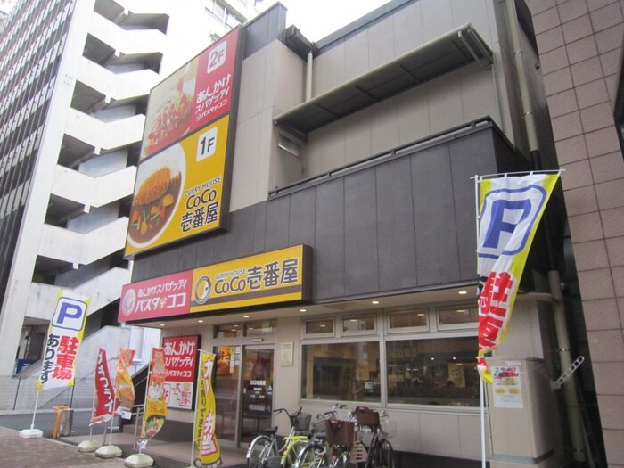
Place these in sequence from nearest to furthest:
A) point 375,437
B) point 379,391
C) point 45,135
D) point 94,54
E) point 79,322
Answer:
point 375,437 → point 379,391 → point 79,322 → point 45,135 → point 94,54

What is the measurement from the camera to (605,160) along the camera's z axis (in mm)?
6000

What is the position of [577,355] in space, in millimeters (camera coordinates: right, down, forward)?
(4900, 2240, 8148)

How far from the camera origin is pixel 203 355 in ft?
26.6

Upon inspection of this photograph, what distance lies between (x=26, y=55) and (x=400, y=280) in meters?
37.8

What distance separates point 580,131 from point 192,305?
8.90 metres

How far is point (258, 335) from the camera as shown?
1114 centimetres

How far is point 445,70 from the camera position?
983cm

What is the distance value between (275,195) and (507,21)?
249 inches

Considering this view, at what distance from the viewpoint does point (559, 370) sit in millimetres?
7340

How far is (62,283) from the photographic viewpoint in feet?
83.6

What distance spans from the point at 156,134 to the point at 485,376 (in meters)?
12.9

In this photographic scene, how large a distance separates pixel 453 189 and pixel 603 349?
3.14 meters

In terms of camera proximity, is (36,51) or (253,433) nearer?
(253,433)

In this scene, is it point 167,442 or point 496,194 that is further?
point 167,442

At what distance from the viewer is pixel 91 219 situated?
26.6 m

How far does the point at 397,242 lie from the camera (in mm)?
7832

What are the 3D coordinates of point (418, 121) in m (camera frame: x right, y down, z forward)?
(2.43, -2.56, 10.07)

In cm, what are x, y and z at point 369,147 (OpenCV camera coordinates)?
(142, -213, 1086)

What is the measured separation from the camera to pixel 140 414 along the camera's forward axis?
43.5 feet

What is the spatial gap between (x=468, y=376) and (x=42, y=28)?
124 feet

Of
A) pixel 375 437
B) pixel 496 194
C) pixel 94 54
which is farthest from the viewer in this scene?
pixel 94 54

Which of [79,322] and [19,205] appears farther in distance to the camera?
[19,205]
